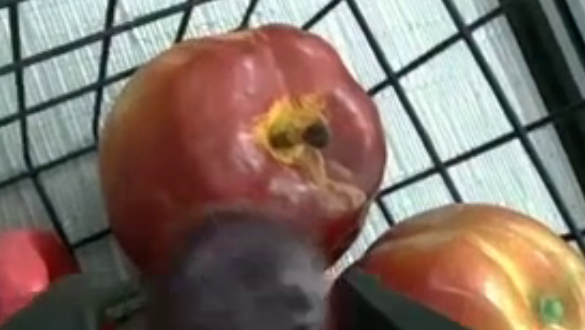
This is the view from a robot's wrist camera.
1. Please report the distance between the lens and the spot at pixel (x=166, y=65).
Looks like 17.4 cm.
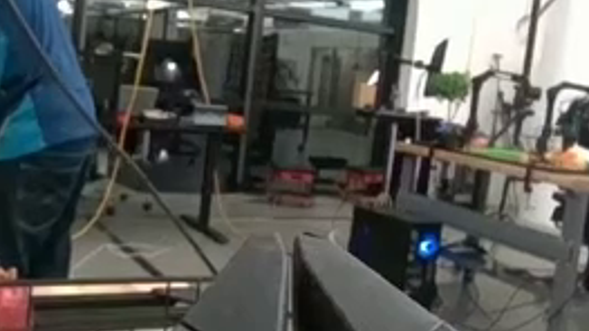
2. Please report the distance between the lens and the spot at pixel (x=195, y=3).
Looks like 429.5 cm.
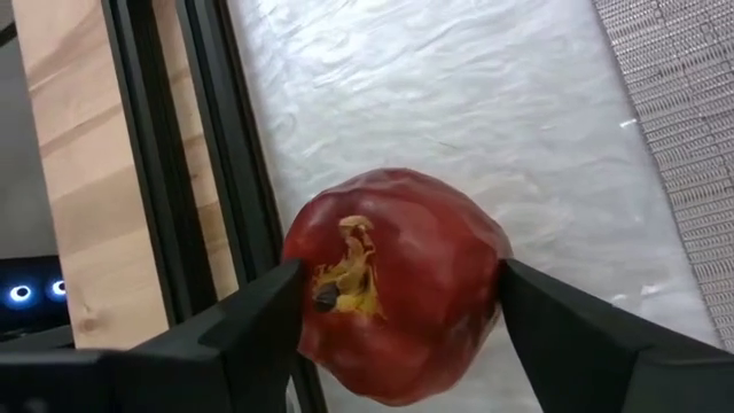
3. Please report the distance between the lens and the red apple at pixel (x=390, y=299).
Looks like 9.3 cm.
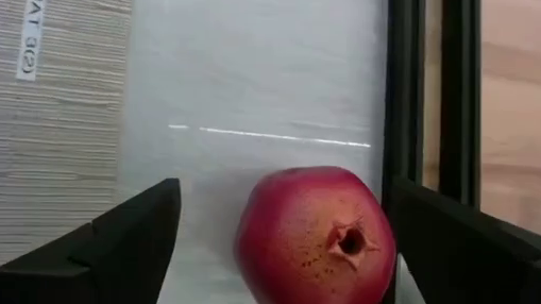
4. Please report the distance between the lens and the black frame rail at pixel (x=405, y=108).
Looks like 25.5 cm.
